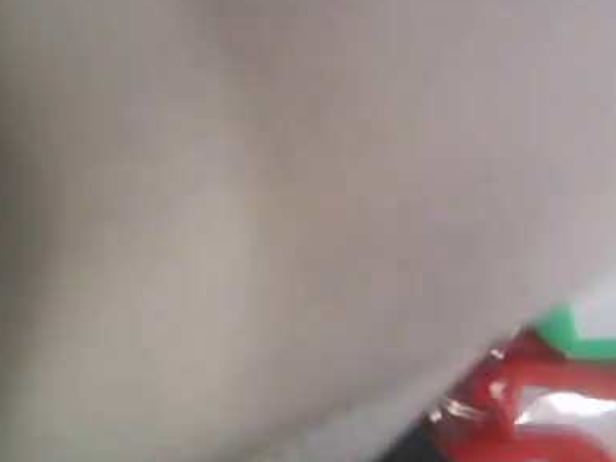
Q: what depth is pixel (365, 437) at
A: 3.6 inches
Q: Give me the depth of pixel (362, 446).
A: 3.6 inches
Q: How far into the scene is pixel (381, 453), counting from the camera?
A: 3.5 inches
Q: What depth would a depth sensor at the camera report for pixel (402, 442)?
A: 3.6 inches
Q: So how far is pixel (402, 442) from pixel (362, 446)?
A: 0.2 inches
